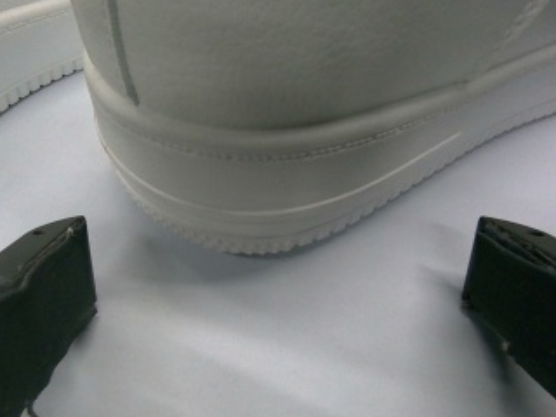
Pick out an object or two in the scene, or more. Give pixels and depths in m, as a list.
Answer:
- white sneaker (294,131): 0.073 m

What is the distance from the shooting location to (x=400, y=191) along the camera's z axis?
4.48 inches

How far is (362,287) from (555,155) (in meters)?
0.091

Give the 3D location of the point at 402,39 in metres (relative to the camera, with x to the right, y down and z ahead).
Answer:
(0.021, -0.029, 0.067)

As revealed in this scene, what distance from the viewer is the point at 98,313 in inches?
3.26

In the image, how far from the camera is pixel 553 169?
0.136 metres

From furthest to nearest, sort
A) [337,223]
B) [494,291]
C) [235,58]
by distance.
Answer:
[337,223], [494,291], [235,58]

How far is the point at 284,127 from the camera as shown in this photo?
72 mm

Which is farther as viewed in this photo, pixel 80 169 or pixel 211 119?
pixel 80 169

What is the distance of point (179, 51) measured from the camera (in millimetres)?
59

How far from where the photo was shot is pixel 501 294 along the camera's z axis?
0.261 feet

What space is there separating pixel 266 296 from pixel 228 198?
3.2 cm

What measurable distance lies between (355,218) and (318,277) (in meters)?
0.019

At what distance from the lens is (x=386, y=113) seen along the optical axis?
3.22 inches

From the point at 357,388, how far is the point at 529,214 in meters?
0.070

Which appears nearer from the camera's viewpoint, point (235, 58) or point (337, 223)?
point (235, 58)

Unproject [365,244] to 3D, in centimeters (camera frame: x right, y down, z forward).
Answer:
(2.5, 1.0, 11.3)

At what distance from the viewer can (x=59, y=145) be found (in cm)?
12.7
